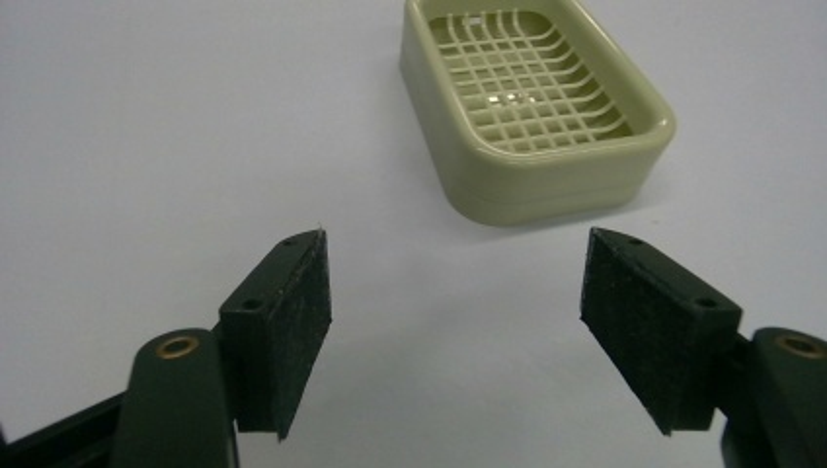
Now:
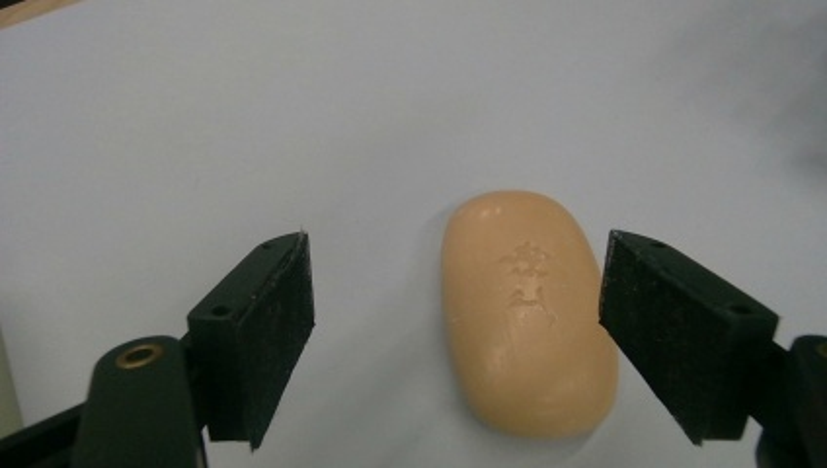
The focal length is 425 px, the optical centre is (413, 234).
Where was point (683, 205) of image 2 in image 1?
out of view
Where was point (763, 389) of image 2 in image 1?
on the gripper
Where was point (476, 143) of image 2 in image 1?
out of view
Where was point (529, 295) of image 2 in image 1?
out of view
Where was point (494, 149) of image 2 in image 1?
out of view
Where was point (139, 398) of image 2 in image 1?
on the gripper
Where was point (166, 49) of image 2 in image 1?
out of view
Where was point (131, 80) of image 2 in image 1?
out of view
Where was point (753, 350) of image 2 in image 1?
on the gripper
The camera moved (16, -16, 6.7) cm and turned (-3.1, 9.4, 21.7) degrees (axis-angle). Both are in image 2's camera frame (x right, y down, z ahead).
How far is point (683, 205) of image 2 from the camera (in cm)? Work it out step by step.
Match in image 1: out of view, so can't triangulate
Estimated depth: about 18.6 cm
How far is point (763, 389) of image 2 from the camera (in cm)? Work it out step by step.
Match in image 1: it moves with the camera, so can't triangulate
Estimated depth: about 6.6 cm
